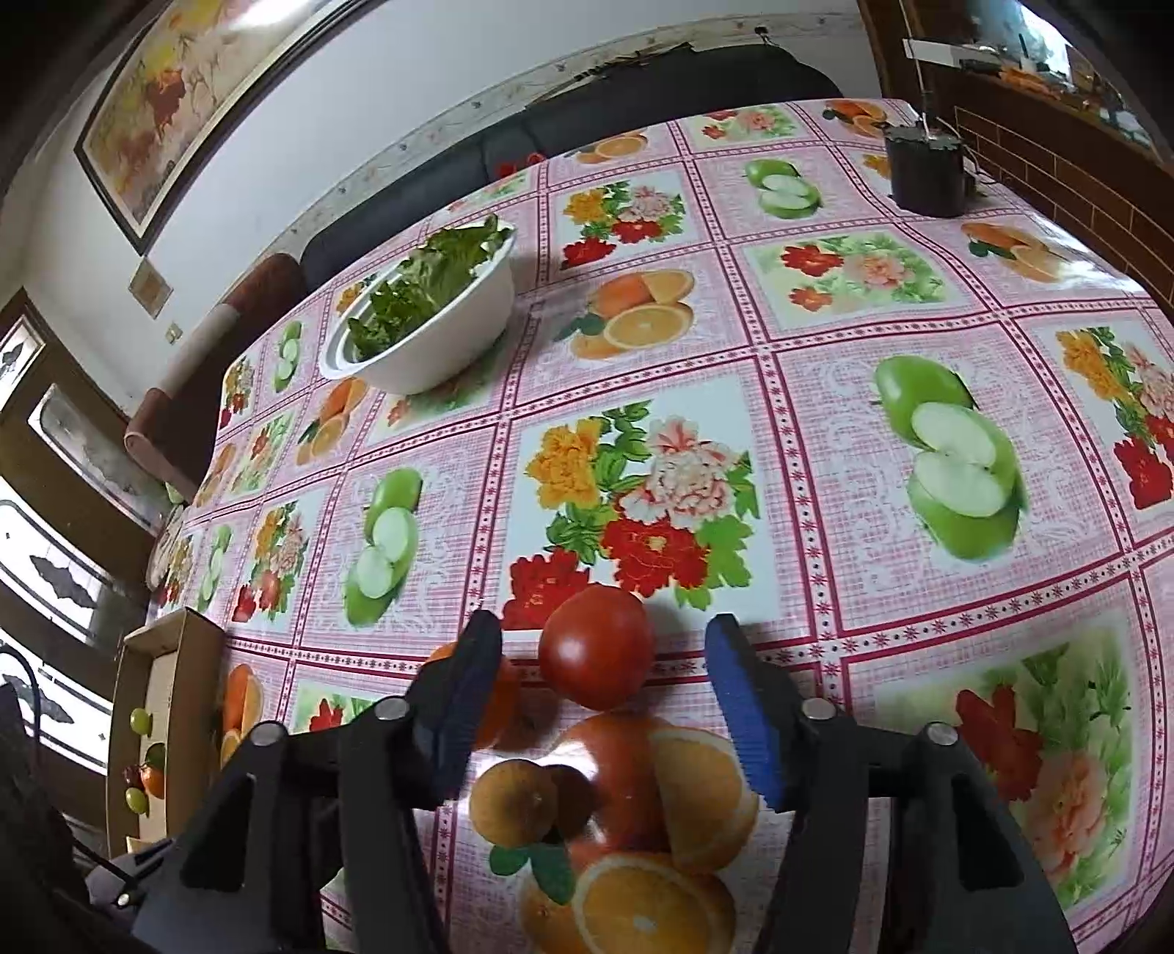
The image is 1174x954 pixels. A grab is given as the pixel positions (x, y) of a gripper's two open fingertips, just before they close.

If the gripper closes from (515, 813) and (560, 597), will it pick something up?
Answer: No

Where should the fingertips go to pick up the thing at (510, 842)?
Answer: [[520, 727], [542, 876]]

